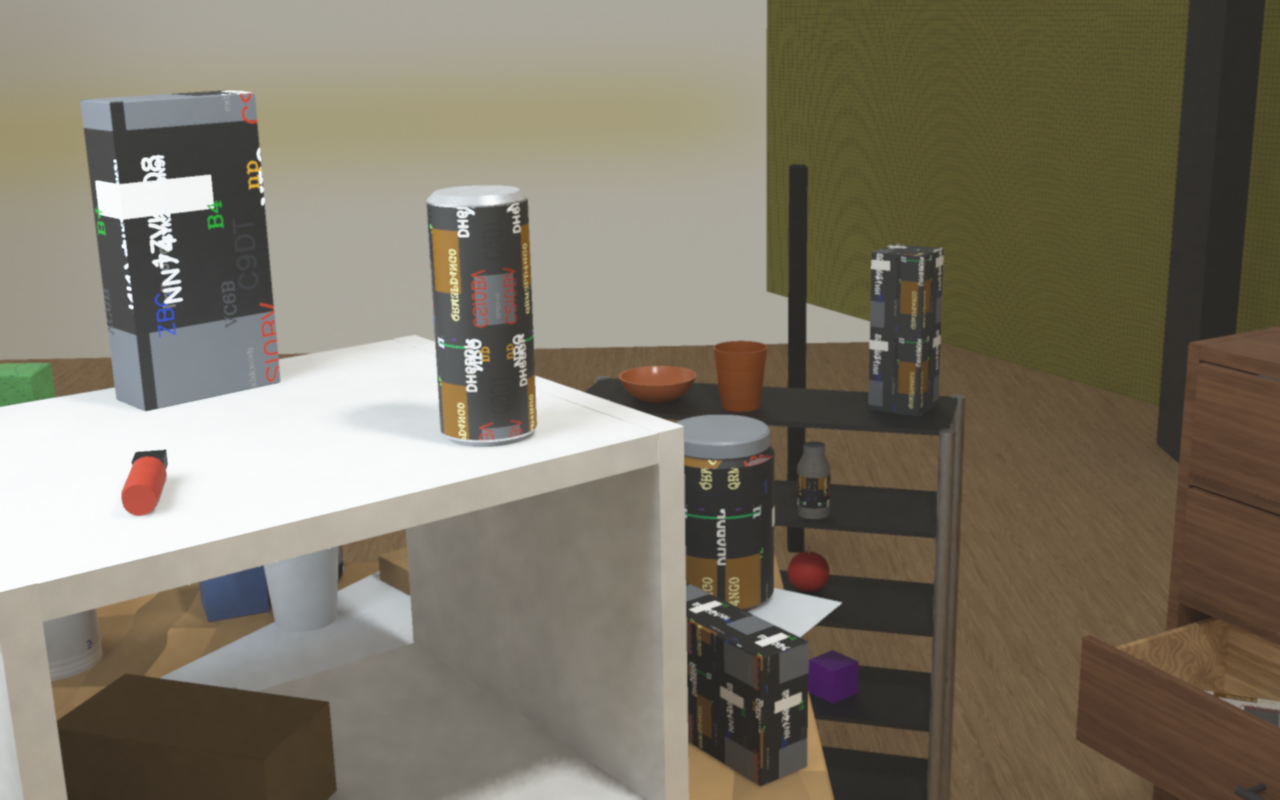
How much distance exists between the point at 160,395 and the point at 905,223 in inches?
195.58

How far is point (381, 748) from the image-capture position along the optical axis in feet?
3.111

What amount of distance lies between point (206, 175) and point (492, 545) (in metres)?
0.299

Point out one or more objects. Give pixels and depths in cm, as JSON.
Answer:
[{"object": "jar", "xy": [729, 508], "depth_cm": 115.4}, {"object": "box", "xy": [196, 744], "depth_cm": 83.4}]

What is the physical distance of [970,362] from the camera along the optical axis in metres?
5.234

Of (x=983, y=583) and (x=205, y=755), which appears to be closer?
(x=205, y=755)

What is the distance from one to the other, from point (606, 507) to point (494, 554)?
0.147 meters

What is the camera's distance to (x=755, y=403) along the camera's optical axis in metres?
2.047

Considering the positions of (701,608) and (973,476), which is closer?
(701,608)

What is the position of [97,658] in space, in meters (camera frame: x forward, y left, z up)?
(1.122, 0.413, -0.197)

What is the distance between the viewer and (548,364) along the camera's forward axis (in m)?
5.338

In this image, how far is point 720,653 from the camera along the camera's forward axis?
0.935 meters

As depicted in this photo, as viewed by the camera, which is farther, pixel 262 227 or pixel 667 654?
pixel 262 227

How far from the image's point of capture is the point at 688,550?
1.173m

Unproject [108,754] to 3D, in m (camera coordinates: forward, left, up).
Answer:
(0.849, 0.306, -0.204)

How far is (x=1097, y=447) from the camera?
167.11 inches

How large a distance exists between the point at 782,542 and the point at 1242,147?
156.9 centimetres

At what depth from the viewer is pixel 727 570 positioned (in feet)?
3.831
